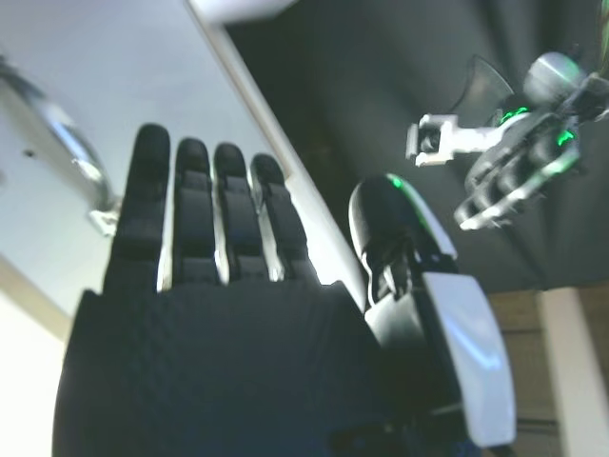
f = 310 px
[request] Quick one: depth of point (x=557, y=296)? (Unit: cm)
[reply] 159.8
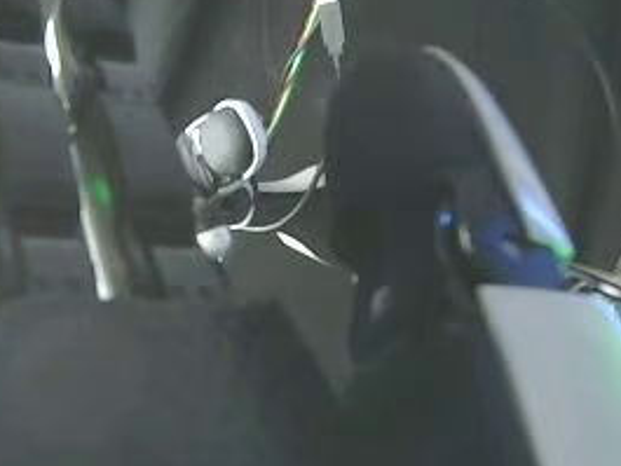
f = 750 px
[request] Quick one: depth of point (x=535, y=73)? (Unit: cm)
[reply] 127.7
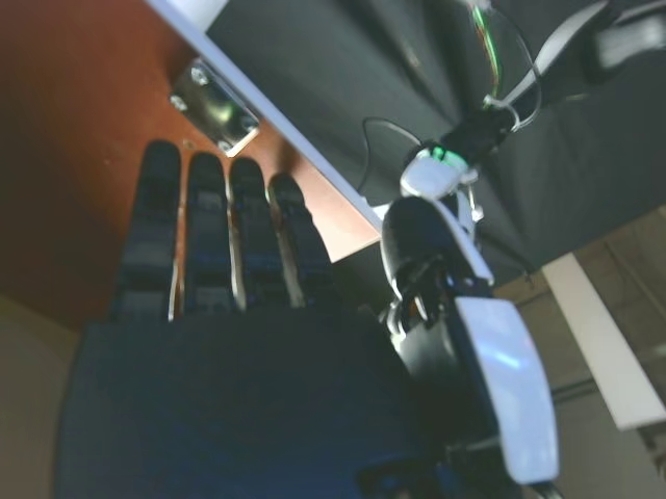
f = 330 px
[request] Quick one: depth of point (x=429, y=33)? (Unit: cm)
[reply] 64.7
